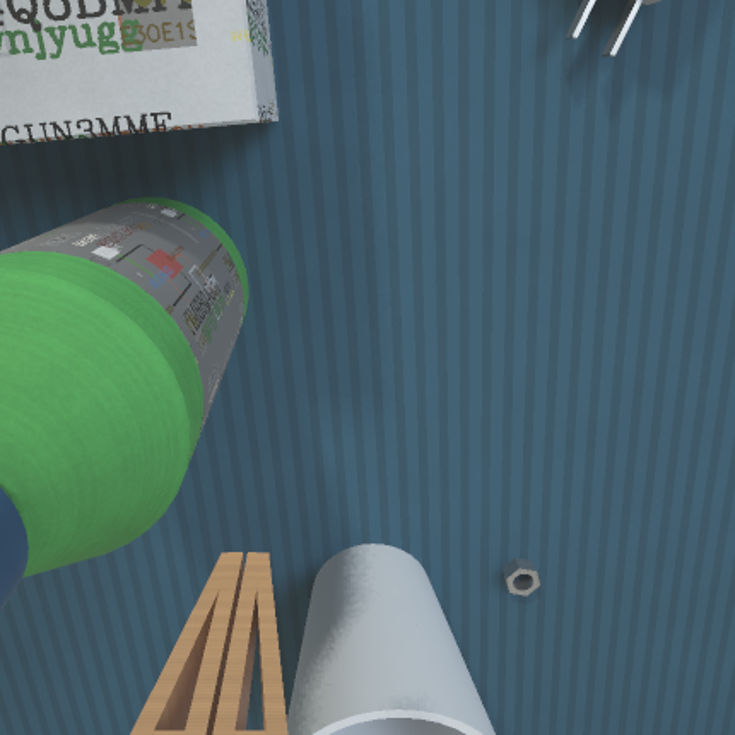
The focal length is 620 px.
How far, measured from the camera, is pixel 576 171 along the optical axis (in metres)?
0.210

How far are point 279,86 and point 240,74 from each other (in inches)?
2.74

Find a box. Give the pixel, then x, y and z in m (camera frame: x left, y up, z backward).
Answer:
[50, 0], at (0.065, 0.076, -0.120)

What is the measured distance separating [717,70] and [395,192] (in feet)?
0.354

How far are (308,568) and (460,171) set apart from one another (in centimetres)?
17.0

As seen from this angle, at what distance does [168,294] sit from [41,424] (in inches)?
1.80

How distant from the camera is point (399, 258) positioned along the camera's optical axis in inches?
8.53

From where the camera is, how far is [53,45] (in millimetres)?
123

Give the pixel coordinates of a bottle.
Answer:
[26, 424]

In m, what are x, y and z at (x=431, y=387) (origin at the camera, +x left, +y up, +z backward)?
(-0.024, -0.007, -0.236)

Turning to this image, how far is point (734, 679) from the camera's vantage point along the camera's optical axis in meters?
0.303

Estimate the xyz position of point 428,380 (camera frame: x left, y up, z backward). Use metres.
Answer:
(-0.022, -0.005, -0.235)

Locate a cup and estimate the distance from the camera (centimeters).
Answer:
[388, 670], 19.3 centimeters

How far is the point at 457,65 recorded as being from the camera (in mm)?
194

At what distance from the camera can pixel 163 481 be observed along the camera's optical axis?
11.7cm

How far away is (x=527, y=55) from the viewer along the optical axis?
195 millimetres

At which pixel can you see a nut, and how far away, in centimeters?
[525,582], 27.1 centimeters

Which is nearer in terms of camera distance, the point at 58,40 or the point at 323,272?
the point at 58,40

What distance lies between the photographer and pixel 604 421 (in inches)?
9.72
